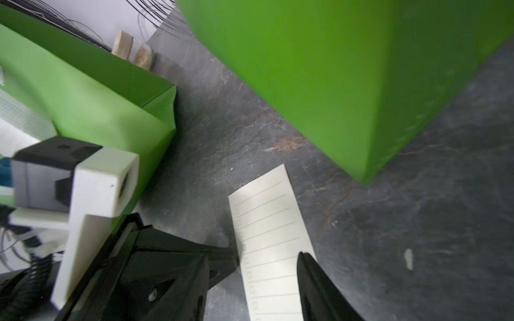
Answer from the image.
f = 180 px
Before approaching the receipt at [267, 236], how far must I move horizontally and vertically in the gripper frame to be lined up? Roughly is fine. right by 1 centimeter and down by 3 centimeters
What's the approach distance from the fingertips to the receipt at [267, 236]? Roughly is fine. 4 centimeters
